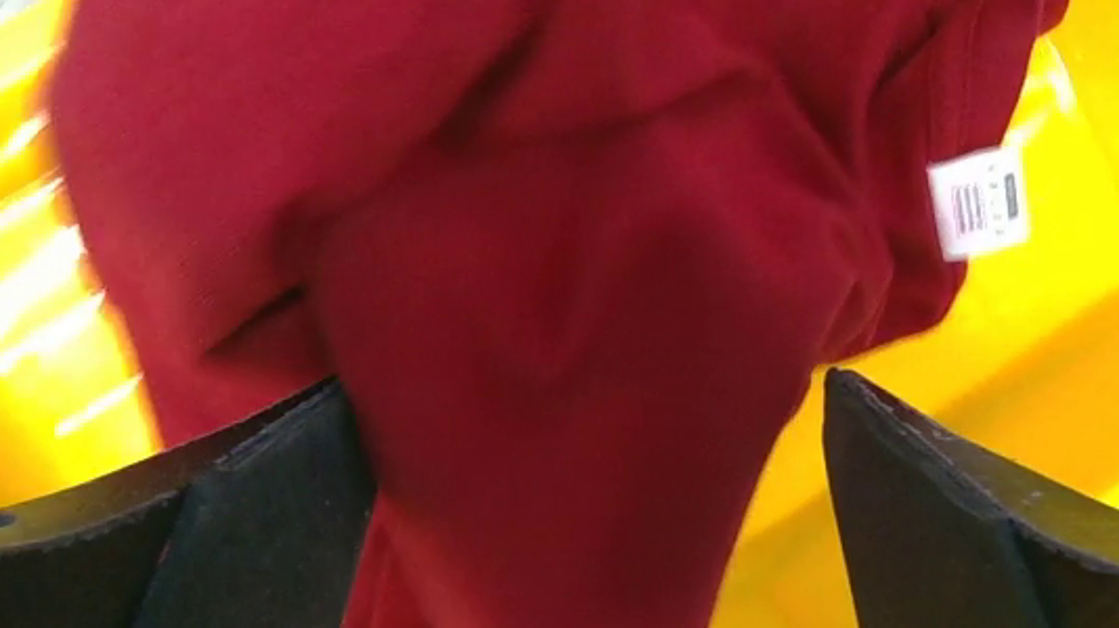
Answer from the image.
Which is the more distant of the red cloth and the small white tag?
small white tag
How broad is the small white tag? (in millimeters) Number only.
23
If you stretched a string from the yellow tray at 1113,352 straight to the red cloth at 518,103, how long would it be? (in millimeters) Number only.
234
